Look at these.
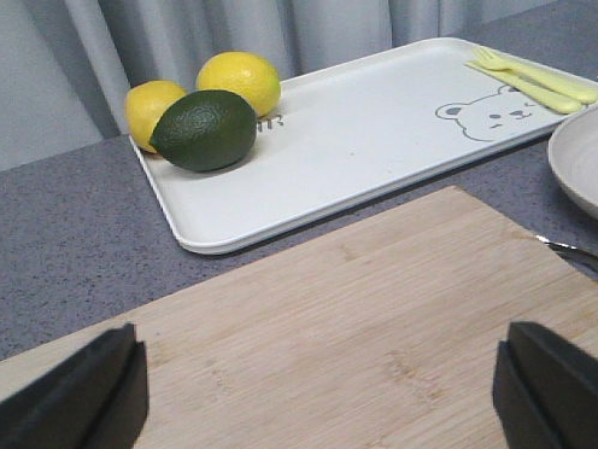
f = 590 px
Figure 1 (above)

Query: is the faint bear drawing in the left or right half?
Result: Right.
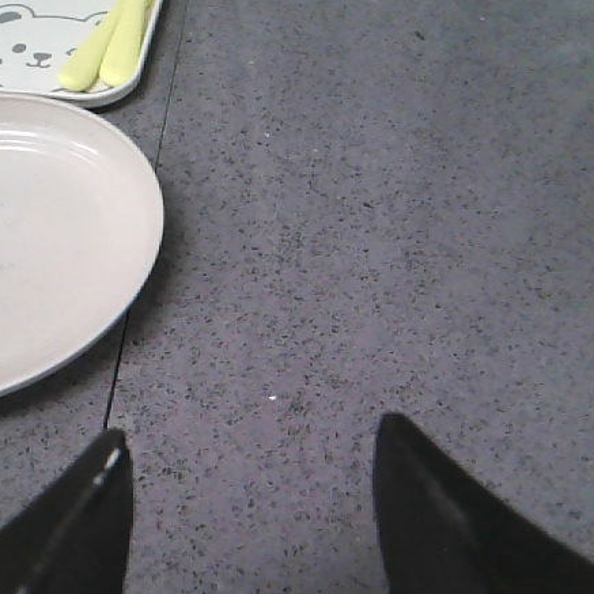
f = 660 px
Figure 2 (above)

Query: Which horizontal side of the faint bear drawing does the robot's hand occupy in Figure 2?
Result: Right.
